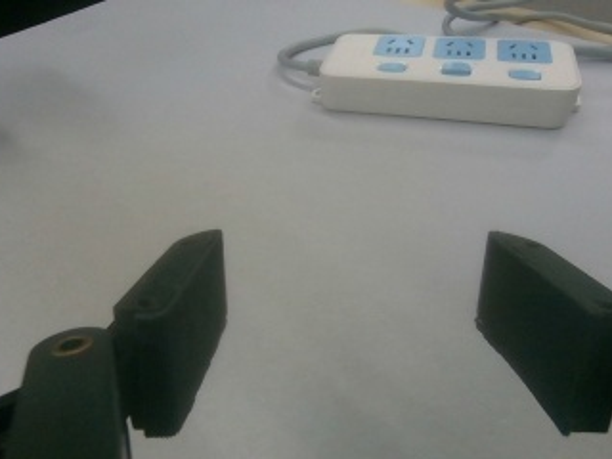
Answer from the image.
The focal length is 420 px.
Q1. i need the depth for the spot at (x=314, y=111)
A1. The range from the camera to the spot at (x=314, y=111) is 30.6 cm.

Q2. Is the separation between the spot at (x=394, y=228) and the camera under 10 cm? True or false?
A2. False.

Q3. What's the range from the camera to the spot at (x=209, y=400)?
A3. The spot at (x=209, y=400) sits 16.7 cm from the camera.

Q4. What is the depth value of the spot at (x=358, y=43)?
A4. The depth at the spot at (x=358, y=43) is 31.1 cm.

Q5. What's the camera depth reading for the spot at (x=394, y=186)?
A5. The distance from the camera to the spot at (x=394, y=186) is 24.2 cm.

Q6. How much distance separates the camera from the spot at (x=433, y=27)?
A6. Relative to the camera, the spot at (x=433, y=27) sits at a depth of 38.7 cm.

